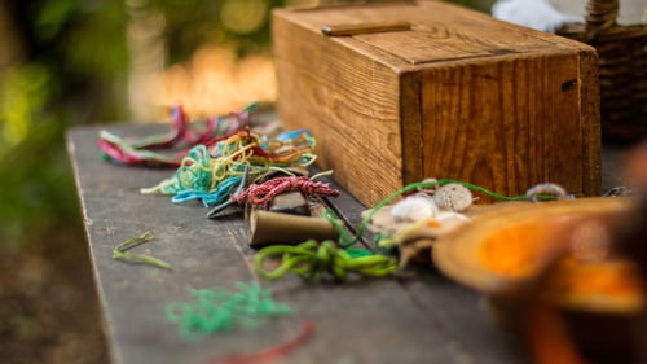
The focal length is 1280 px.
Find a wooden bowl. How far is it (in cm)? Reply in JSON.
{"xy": [533, 261], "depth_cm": 74.2}
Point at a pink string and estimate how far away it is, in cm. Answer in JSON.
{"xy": [281, 187], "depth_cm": 92.6}
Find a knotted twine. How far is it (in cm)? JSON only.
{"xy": [233, 163], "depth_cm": 98.8}
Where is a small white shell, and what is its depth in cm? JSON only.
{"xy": [414, 209], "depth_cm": 83.8}
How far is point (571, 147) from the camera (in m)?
0.911
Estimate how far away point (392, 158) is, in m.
0.904
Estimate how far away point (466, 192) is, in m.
0.874
